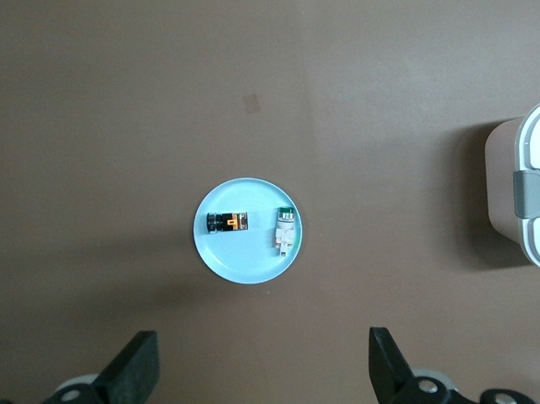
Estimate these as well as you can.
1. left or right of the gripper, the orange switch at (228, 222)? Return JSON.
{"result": "left"}
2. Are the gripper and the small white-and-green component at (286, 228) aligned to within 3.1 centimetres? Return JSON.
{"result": true}
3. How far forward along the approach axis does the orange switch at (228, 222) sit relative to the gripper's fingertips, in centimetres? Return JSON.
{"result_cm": 44}
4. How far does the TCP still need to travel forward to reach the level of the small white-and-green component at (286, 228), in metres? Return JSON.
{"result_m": 0.43}
